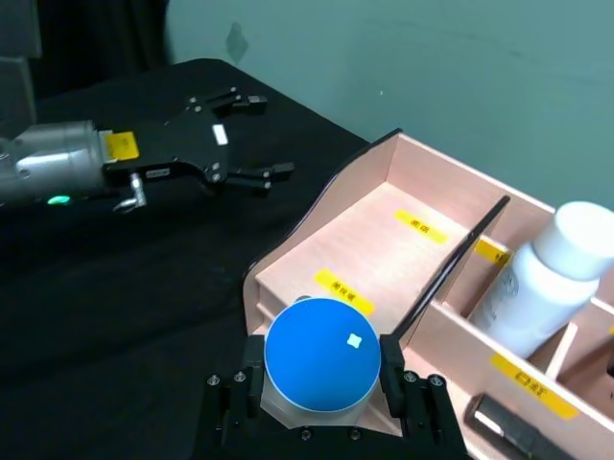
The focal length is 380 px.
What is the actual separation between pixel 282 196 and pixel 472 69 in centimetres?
26.4

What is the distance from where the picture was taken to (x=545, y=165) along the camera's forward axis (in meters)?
0.42

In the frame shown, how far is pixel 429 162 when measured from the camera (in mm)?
328

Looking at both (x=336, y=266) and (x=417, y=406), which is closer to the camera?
(x=417, y=406)

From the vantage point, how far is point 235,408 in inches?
4.91

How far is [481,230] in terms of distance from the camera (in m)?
0.26

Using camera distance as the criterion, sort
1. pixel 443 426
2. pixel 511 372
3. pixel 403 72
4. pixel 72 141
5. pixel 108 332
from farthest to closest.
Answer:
pixel 403 72 → pixel 108 332 → pixel 72 141 → pixel 511 372 → pixel 443 426

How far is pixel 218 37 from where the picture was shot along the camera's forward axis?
0.74 metres

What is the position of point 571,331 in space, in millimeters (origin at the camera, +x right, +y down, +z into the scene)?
(175, 67, 246)

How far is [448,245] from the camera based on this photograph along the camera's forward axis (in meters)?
0.32

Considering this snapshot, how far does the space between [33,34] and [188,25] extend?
70.8 cm

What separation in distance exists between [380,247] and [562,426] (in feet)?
0.54

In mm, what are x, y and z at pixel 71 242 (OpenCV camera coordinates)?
(-249, 14, 400)

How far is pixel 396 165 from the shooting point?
0.35 meters

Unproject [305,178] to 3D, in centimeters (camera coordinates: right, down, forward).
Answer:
(0.1, -6.9, 50.7)

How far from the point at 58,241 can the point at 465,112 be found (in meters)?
0.49

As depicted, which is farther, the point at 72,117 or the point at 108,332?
the point at 72,117

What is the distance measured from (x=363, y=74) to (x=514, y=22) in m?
0.21

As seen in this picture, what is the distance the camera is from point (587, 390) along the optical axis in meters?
0.23

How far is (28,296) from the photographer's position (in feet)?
1.15

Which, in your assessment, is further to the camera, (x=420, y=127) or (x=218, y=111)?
(x=420, y=127)

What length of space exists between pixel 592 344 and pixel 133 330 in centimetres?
35.3

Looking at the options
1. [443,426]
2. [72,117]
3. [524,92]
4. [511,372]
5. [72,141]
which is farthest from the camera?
[72,117]
